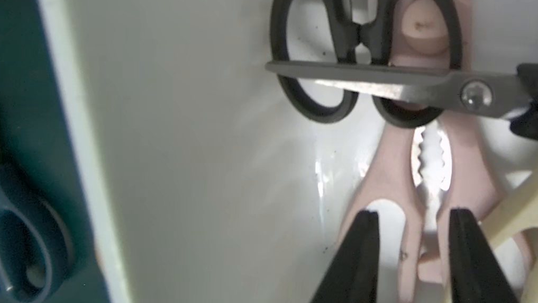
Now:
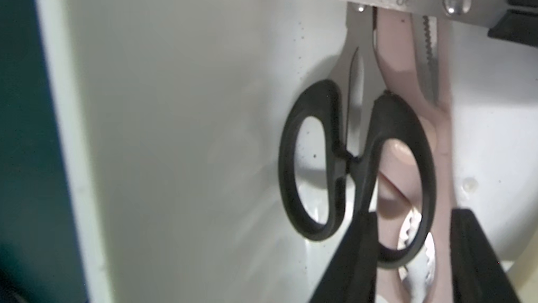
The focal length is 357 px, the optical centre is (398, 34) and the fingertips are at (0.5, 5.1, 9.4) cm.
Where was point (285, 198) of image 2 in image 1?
[286, 85]
